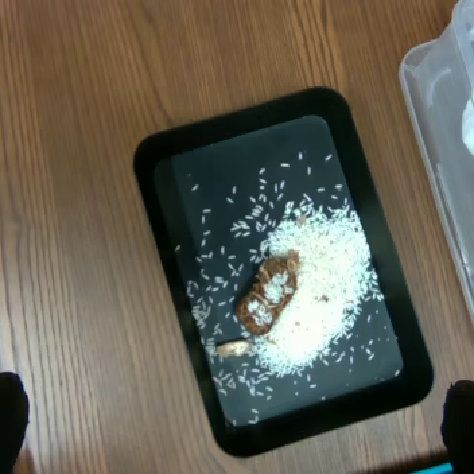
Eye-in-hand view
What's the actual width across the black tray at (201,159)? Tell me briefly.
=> Roughly 19.9 centimetres.
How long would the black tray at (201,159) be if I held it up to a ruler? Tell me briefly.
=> I make the black tray at (201,159) about 28.7 centimetres.
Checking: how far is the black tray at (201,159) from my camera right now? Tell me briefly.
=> Estimated at 39.6 centimetres.
